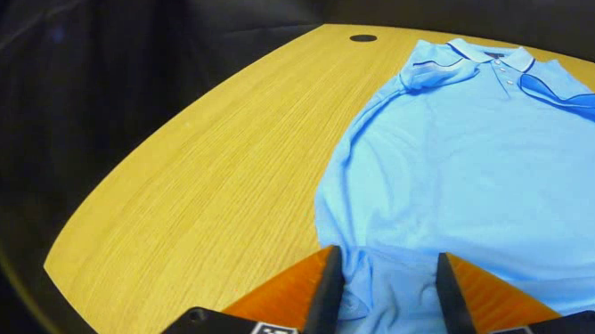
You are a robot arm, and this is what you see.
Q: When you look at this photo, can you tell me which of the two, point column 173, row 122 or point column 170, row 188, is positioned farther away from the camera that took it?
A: point column 173, row 122
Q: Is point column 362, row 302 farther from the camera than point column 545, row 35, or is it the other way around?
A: point column 545, row 35
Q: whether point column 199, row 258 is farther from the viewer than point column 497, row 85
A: no
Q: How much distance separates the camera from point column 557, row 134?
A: roughly 19.5 cm
